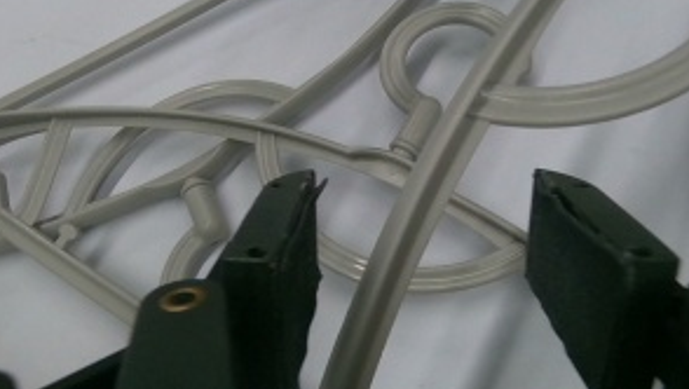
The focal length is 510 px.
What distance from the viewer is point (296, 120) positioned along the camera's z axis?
0.794ft

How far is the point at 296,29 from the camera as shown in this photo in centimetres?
26.7

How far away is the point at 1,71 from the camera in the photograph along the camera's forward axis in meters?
0.30

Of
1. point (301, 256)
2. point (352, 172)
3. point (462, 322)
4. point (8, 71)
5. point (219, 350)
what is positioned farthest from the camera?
point (8, 71)

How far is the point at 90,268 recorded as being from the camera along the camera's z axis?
219mm

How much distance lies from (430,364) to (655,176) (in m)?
0.11

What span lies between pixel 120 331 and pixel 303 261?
0.526 feet

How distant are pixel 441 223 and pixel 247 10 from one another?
0.543 feet

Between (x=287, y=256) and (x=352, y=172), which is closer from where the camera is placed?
(x=287, y=256)

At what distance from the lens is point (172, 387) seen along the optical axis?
0.187 ft

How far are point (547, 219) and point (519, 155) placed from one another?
12.3 cm

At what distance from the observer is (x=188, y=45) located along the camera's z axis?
0.916ft

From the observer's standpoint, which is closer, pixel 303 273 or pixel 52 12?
pixel 303 273

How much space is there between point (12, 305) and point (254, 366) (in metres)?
0.21

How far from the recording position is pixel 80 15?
311 millimetres

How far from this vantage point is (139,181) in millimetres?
247

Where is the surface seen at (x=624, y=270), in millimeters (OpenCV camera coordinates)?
(40, 11, 70)

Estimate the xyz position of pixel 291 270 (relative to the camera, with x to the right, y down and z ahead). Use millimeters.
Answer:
(-8, 12, 81)

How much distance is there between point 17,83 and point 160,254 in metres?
0.16

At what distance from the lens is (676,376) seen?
67 mm

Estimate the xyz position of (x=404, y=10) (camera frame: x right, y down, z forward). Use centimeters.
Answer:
(3.0, -9.1, 24.7)

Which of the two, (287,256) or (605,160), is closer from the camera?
(287,256)

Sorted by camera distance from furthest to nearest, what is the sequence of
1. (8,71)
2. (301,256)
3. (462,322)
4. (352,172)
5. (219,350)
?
1. (8,71)
2. (352,172)
3. (462,322)
4. (301,256)
5. (219,350)
